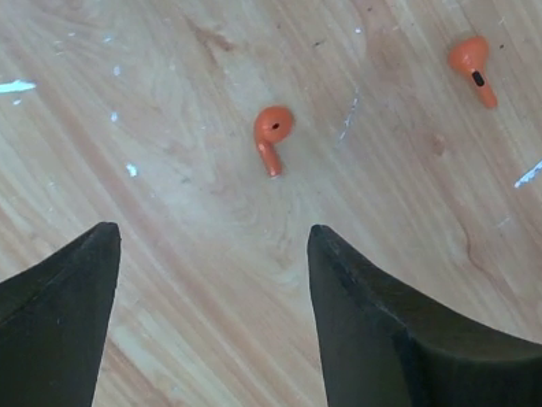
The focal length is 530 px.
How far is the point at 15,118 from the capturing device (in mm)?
238

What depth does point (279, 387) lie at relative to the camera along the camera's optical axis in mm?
295

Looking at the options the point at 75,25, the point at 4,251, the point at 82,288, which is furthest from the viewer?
the point at 4,251

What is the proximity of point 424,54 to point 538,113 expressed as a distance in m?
0.058

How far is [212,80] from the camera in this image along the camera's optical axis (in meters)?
0.232

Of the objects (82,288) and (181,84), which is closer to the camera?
(82,288)

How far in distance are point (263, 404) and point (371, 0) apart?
0.215m

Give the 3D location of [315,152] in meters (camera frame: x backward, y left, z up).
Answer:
(-0.245, -0.020, 0.023)

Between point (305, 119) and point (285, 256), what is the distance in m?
0.069

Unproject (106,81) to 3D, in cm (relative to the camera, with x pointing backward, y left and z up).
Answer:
(-23.2, 7.4, 5.5)

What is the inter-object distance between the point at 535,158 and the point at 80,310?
214 mm

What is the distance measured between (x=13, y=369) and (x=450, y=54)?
0.206m

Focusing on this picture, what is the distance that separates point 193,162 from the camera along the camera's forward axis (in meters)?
0.246

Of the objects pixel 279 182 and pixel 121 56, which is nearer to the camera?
pixel 121 56

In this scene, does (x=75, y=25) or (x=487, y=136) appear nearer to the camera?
(x=75, y=25)

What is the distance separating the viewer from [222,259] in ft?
0.871

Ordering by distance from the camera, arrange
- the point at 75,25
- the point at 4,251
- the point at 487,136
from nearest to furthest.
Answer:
1. the point at 75,25
2. the point at 487,136
3. the point at 4,251

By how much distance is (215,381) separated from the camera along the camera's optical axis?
0.293 meters

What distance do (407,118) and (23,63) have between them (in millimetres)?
173

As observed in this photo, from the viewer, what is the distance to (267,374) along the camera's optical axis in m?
0.291

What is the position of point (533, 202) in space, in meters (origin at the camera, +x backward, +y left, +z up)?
(-0.255, -0.121, 0.001)

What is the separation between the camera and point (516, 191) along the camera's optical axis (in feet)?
0.830

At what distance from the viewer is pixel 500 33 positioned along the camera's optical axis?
0.226 m
